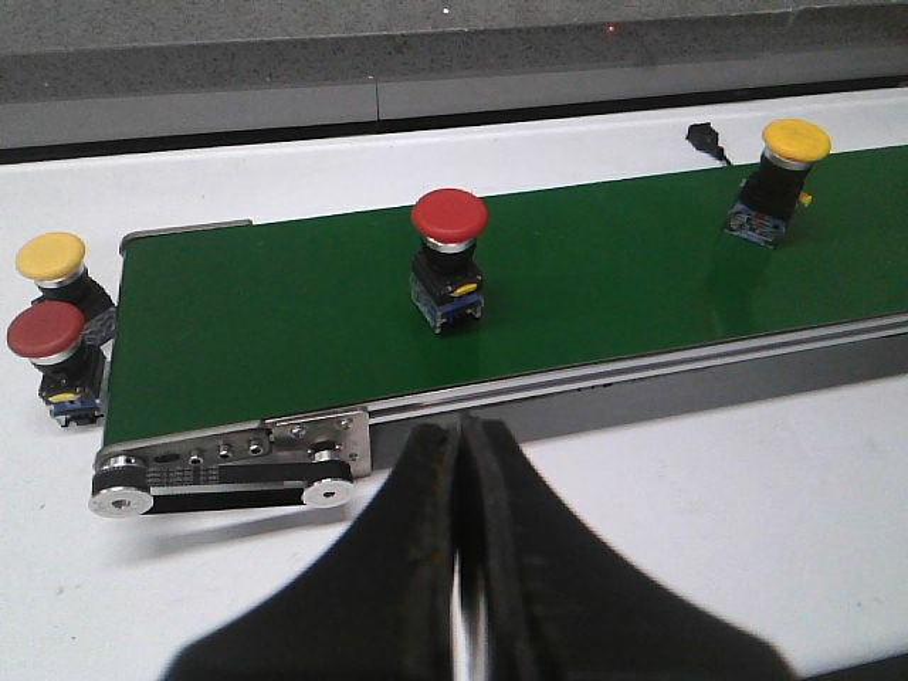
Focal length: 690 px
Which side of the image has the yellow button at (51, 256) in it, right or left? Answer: left
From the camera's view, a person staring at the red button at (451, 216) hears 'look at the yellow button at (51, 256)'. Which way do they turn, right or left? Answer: left
